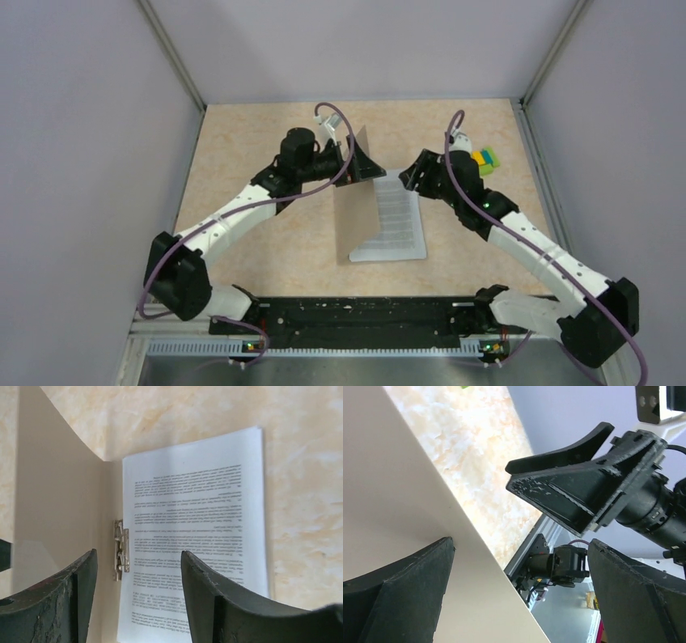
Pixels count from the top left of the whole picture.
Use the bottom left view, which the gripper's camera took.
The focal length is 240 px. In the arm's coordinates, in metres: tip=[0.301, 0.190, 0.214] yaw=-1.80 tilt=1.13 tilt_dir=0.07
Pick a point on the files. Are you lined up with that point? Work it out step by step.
Files: pixel (193, 508)
Going straight down, the gripper lands at: (221, 559)
Error right in the image ~ -0.034 m
Error up in the image ~ 0.072 m
Image right, in the arm's axes = (cos(yaw), sin(yaw)) = (cos(-1.80), sin(-1.80)) = (-0.227, -0.974)
Image up, in the arm's axes = (-sin(yaw), cos(yaw)) = (0.974, -0.227)
Move = error right * image right + error up * image up = -0.034 * (-0.227, -0.974) + 0.072 * (0.974, -0.227) = (0.078, 0.017) m
Goal = tip + move = (0.301, 0.190) + (0.078, 0.017) = (0.379, 0.207) m
Distance to move = sqrt(0.078**2 + 0.017**2) = 0.080 m
Lined up (within 0.02 m)? 0.080 >= 0.02, so no
